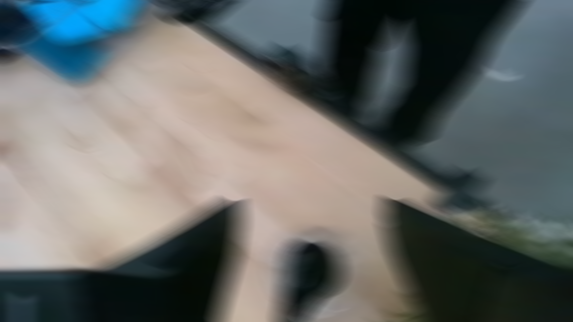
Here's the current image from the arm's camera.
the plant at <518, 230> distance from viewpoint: 0.302 meters
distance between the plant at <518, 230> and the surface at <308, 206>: 0.225 meters
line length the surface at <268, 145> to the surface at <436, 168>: 0.213 meters
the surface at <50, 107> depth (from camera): 0.446 meters
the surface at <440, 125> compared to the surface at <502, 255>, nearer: the surface at <502, 255>
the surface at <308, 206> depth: 0.350 meters
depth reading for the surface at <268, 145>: 0.385 meters
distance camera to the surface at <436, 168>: 0.353 meters
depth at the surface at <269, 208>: 0.353 meters
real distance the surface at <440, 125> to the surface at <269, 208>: 0.248 meters
